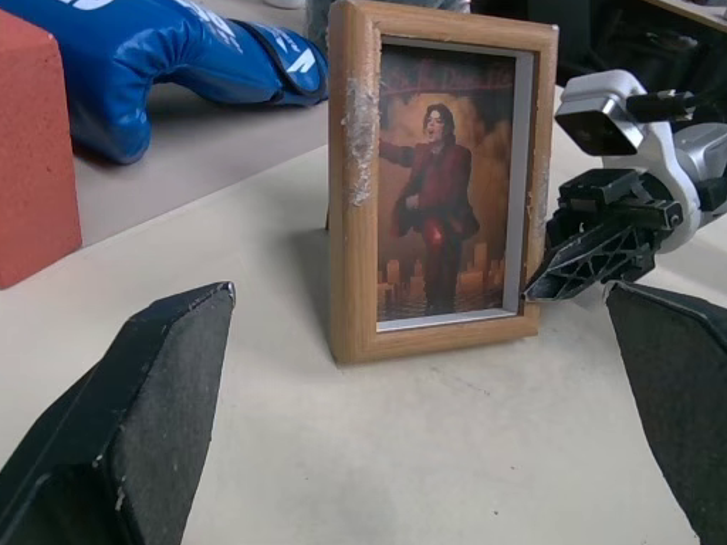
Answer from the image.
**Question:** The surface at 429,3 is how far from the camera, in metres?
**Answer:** 0.540 metres.

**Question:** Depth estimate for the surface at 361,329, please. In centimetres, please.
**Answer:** 26.3 centimetres.

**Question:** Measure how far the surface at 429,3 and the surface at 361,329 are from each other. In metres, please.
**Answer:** 0.405 metres.

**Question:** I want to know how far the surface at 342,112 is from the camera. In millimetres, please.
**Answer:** 249 millimetres.

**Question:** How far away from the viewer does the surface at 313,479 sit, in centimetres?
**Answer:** 22.1 centimetres.

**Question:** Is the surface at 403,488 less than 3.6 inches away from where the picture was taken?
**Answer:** Nope.

